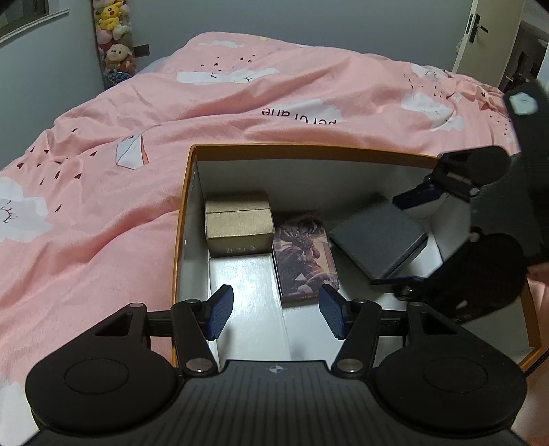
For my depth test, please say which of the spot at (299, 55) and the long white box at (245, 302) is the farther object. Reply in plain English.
Farther: the spot at (299, 55)
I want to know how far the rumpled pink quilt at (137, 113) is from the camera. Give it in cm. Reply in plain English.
The camera is 35.7 centimetres from the rumpled pink quilt at (137, 113).
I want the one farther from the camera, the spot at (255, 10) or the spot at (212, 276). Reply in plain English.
The spot at (255, 10) sits farther back.
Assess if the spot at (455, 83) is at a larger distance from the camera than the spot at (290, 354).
yep
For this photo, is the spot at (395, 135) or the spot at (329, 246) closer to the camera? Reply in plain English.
The spot at (329, 246), it seems.
